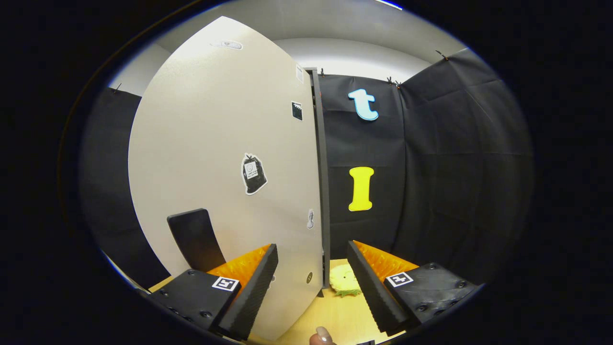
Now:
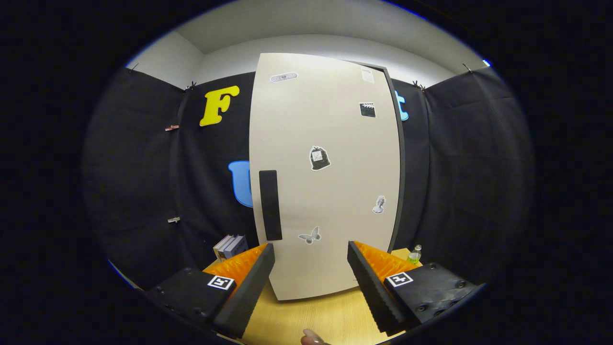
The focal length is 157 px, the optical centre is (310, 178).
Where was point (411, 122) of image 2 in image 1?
[382, 121]
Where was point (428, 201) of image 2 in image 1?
[406, 204]
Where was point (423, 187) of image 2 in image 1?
[399, 190]
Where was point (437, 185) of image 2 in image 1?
[414, 187]
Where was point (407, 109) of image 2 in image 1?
[377, 107]
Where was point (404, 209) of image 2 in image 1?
[379, 214]
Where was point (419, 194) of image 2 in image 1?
[395, 198]
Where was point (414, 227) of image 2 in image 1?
[392, 235]
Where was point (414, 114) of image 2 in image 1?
[386, 113]
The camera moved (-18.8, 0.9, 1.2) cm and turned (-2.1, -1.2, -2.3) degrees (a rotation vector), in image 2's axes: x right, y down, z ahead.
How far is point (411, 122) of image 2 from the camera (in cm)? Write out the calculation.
In image 1: (382, 121)
Lens distortion: too large to triangulate
Depth: about 86.5 cm
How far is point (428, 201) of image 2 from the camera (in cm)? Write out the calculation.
In image 1: (406, 204)
Lens distortion: too large to triangulate
Depth: about 87.3 cm
